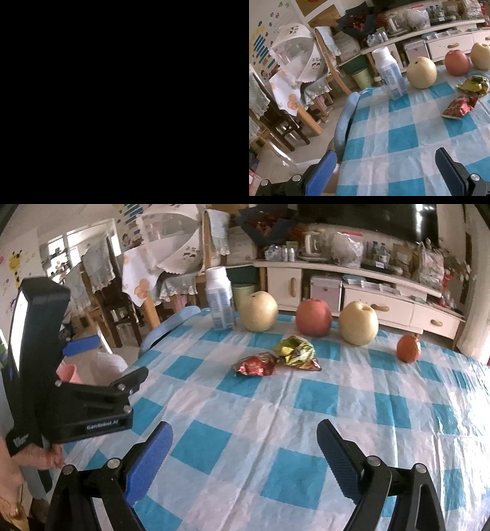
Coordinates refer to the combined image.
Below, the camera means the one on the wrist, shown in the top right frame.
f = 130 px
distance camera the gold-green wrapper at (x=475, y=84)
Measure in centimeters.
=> The gold-green wrapper at (x=475, y=84) sits about 18.4 cm away.
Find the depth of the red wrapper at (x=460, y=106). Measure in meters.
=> Somewhere near 0.184 m.
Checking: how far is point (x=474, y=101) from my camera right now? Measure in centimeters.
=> About 18.1 cm from the camera.
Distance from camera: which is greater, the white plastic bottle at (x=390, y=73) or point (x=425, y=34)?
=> Point (x=425, y=34) is deeper.
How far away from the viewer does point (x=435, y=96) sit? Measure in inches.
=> About 10.8 in.
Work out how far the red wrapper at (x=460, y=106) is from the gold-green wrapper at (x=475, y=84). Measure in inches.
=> Just about 2.3 in.
